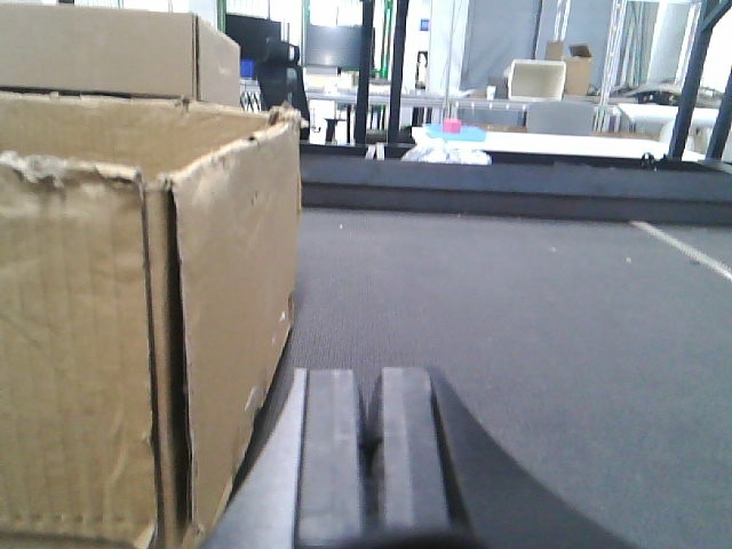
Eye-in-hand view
what is distance of the spot at (548, 296) to the camera
In m, please. Roughly is fine.

0.62 metres

what's the gap in depth from the spot at (177, 287) to the spot at (166, 162)
In m, please. Roughly is fine.

0.27 metres

what is the distance from camera to the spot at (594, 240) minus the distance to the spot at (472, 485)
In m, please. Roughly is fine.

0.76 metres

